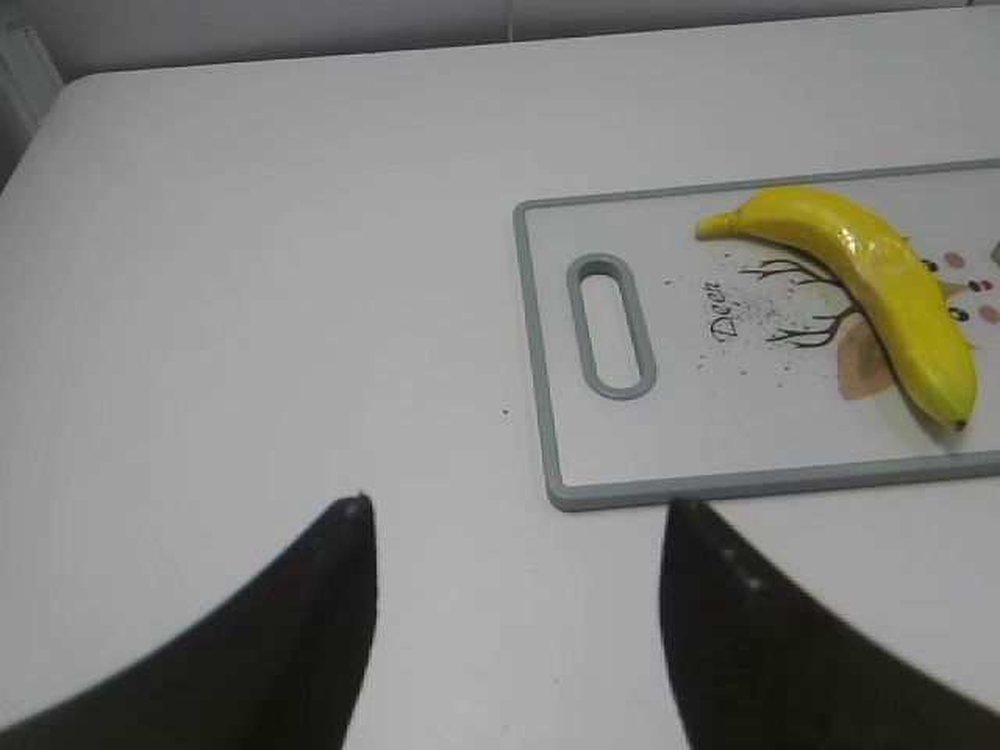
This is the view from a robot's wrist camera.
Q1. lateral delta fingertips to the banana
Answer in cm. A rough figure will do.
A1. For the banana: 20 cm to the right.

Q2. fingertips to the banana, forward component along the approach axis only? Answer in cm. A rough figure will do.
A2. 30 cm ahead.

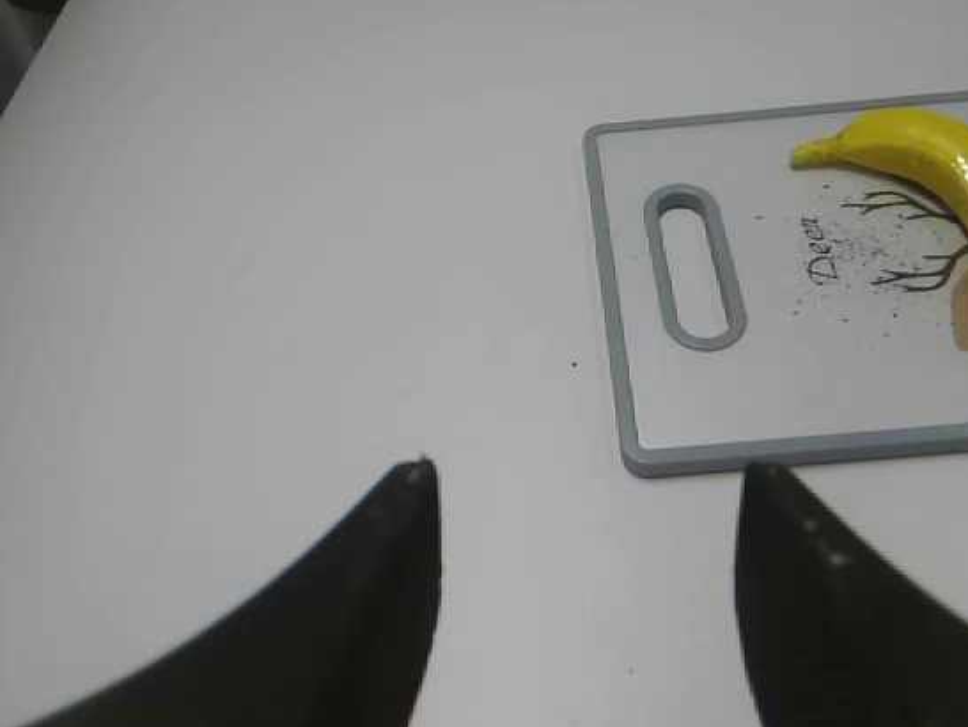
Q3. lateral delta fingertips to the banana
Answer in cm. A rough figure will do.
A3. For the banana: 18 cm to the right.

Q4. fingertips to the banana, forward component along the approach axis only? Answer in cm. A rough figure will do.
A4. 34 cm ahead.

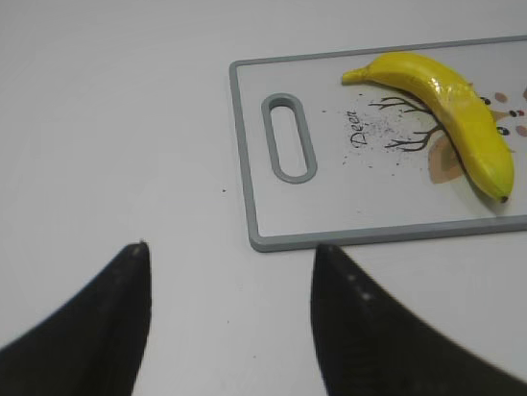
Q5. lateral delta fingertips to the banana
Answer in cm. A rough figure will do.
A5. For the banana: 20 cm to the right.

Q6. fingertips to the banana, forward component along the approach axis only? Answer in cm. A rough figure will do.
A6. 31 cm ahead.

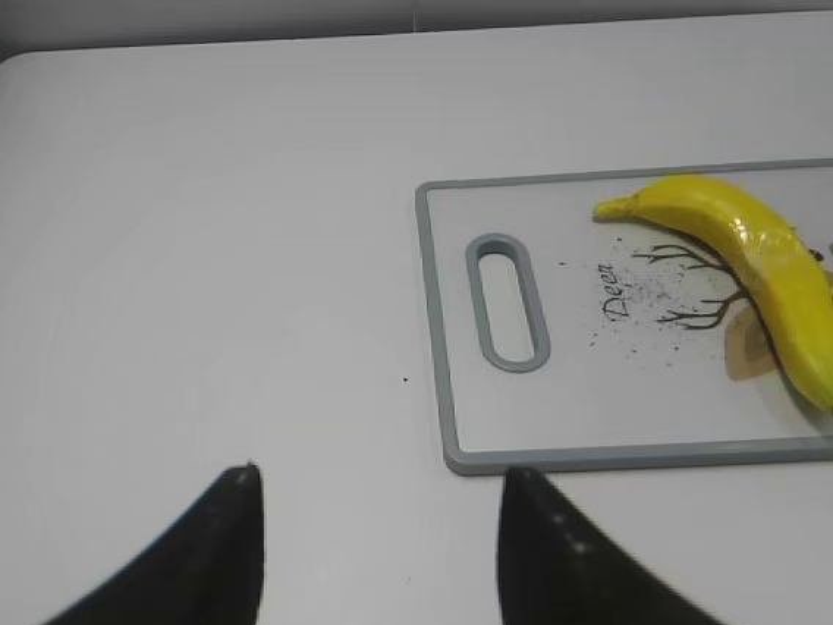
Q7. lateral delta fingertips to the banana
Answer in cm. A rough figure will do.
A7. For the banana: 23 cm to the right.

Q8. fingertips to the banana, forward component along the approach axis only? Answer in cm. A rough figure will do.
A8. 28 cm ahead.

